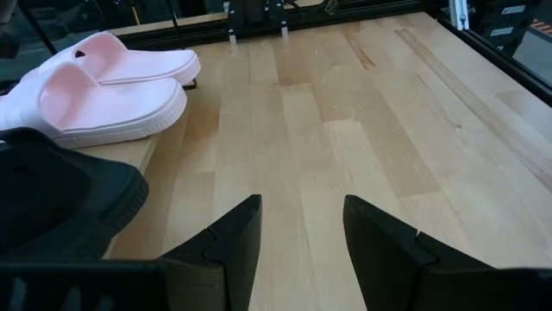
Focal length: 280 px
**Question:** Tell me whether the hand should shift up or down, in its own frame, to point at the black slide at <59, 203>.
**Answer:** Down

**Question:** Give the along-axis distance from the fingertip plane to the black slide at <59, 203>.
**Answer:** Around 1.5 in

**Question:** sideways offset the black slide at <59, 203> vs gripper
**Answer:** 5.2 in left

